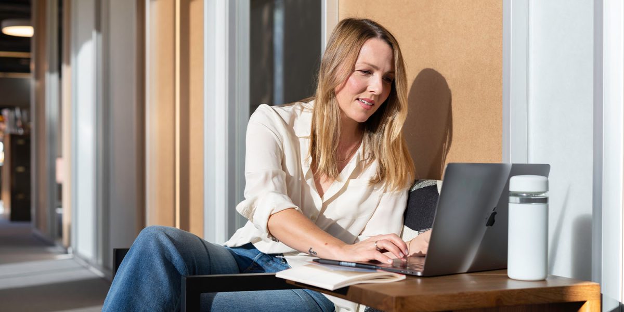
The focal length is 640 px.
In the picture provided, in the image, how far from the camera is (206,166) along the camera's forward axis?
348 cm

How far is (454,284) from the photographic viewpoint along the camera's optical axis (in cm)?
110

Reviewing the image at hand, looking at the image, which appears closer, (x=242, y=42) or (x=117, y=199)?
(x=242, y=42)

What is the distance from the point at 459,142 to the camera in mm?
1908

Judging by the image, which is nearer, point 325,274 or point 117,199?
point 325,274

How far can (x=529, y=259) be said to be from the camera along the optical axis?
1163 mm

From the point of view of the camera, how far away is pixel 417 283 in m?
1.10

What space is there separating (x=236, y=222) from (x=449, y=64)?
1685 mm

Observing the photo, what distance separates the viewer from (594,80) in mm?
1436

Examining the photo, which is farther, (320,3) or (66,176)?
(66,176)

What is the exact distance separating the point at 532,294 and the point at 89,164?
530 cm

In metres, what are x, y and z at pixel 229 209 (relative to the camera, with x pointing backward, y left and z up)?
(-3.27, 0.42, -0.27)

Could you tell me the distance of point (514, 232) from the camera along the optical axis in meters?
1.18

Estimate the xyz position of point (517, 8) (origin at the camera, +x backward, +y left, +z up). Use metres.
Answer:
(-1.66, -0.53, 0.38)

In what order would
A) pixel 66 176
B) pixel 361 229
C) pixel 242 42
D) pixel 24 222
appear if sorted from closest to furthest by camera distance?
pixel 361 229 → pixel 242 42 → pixel 66 176 → pixel 24 222

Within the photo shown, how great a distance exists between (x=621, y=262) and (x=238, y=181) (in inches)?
85.8

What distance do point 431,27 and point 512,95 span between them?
0.48 m

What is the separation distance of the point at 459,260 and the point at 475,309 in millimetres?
126

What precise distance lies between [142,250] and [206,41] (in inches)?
83.0

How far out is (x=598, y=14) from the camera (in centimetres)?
143

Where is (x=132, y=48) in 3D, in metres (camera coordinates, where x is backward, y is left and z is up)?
(-4.83, 1.36, 0.82)

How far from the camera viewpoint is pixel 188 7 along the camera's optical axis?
12.5ft

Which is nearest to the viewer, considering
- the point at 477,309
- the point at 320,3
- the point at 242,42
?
the point at 477,309
